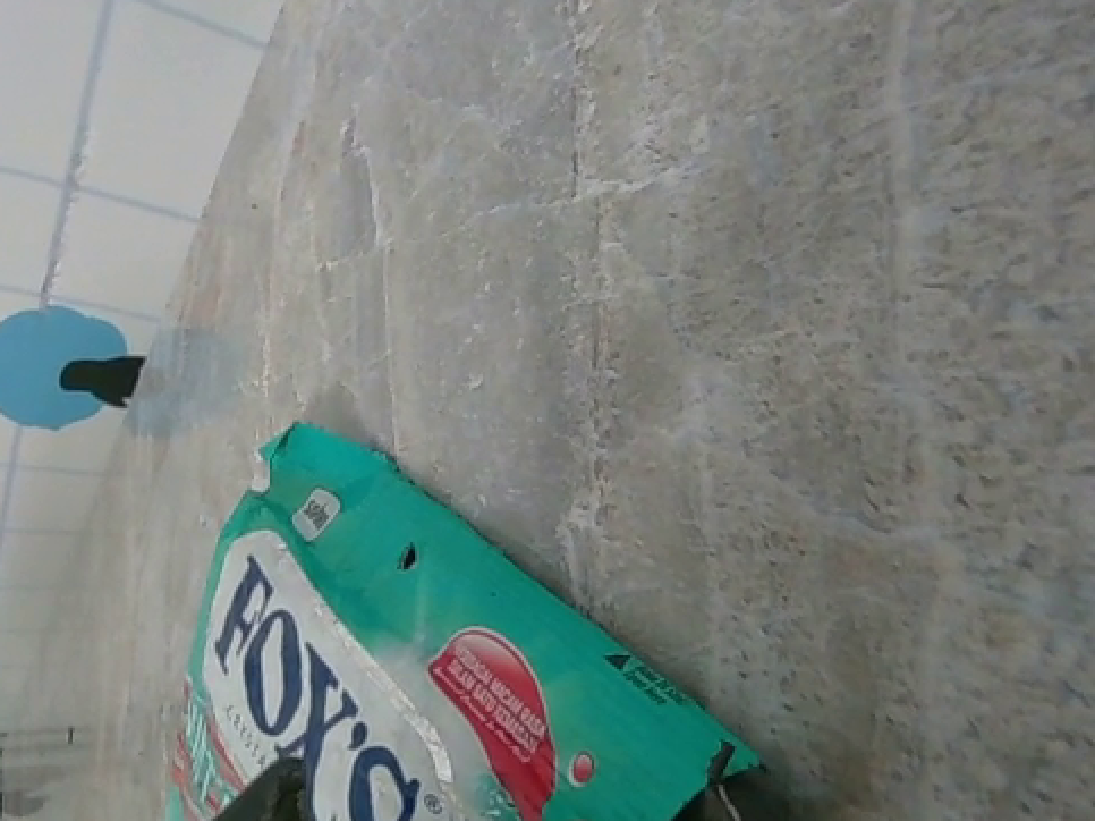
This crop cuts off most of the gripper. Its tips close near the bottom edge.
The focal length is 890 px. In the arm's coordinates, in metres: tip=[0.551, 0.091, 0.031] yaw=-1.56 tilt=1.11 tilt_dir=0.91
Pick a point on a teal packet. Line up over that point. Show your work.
Teal packet: pixel (425, 706)
Where the gripper would land: (524, 800)
Gap right in the image ~ -0.018 m
Gap up in the image ~ 0.009 m
Image right, in the arm's axes = (cos(yaw), sin(yaw)) = (cos(-1.56), sin(-1.56)) = (0.011, -1.000)
Image up, in the arm's axes = (-sin(yaw), cos(yaw)) = (1.000, 0.011)
Move = gap right * image right + gap up * image up = -0.018 * (0.011, -1.000) + 0.009 * (1.000, 0.011) = (0.009, 0.018) m
New position = tip + move = (0.551, 0.091) + (0.009, 0.018) = (0.560, 0.109) m
Length of the move = sqrt(0.009**2 + 0.018**2) = 0.02012 m
Lined up already (within 0.02 m)? 0.02012 >= 0.02, so no
